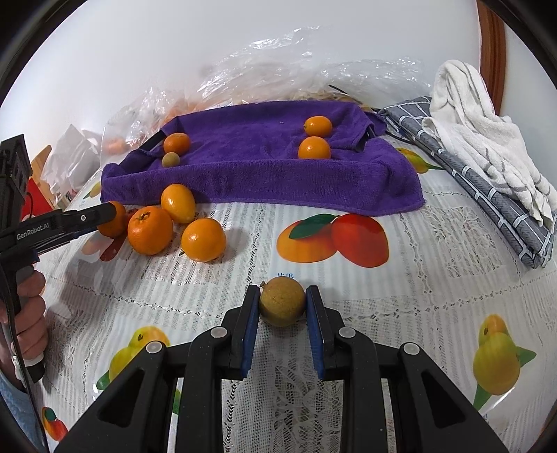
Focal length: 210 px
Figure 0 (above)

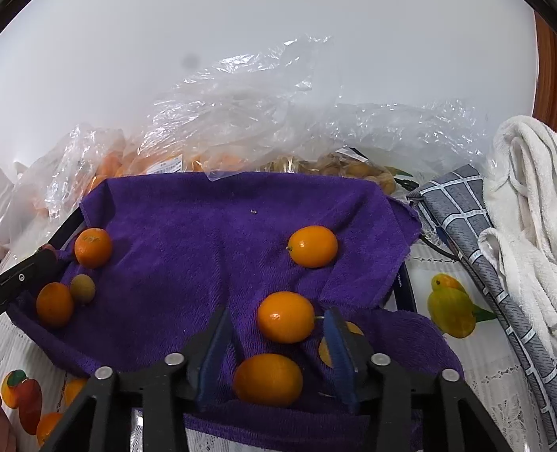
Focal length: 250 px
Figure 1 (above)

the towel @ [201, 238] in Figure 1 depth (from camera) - 8.3 inches
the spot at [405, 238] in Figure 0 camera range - 5.9 inches
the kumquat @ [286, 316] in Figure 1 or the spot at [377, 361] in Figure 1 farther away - the kumquat @ [286, 316] in Figure 1
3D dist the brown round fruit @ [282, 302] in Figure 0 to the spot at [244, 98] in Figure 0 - 14.2 inches
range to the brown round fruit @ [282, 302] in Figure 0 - 4.0 inches
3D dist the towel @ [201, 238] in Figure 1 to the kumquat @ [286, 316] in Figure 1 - 4.7 inches
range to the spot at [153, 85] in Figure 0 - 13.9 inches
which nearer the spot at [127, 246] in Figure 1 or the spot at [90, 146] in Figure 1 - the spot at [127, 246] in Figure 1
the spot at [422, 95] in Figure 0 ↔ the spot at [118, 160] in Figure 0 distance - 24.4 inches
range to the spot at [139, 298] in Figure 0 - 5.3 inches
